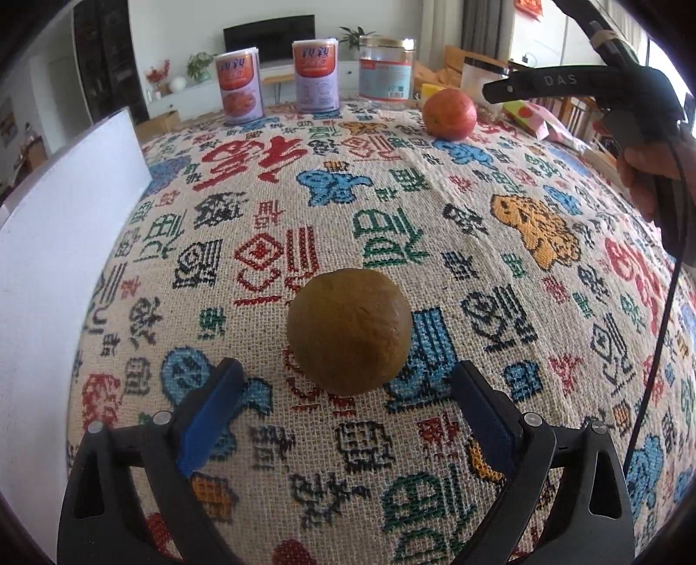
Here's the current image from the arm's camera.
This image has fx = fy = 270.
[request] What's the extra depth of the surface at (172, 144) beyond the red-orange fruit at (450, 114)? Use inches. A rough figure will do.
[reply] 3
[request] By how much does the camera's distance to the patterned tablecloth at (391, 208) exceed its distance to the brown-green round fruit at (349, 331)? Use inches. A rough figure will do.
[reply] 4
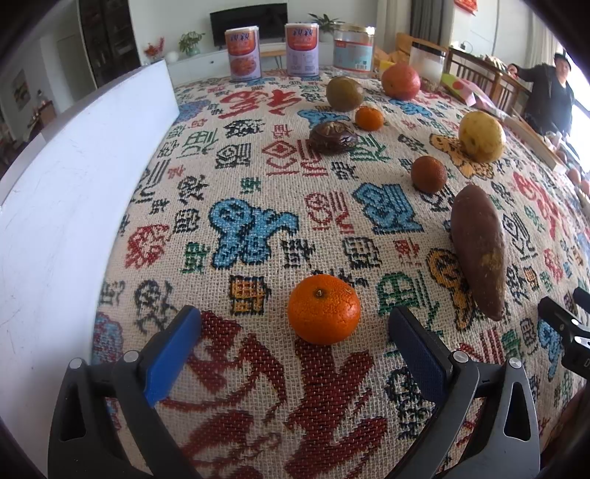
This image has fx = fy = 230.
[request] What's the extra depth of the big red-orange round fruit at (401, 81) beyond the small round orange mandarin at (323, 308)? Use inches. A rough figure will do.
[reply] 7
[request] By how much does the camera's distance to the tiny orange mandarin at (369, 118) exceed its distance to the long reddish-brown sweet potato at (478, 251)? Use inches. A rough figure will do.
[reply] 4
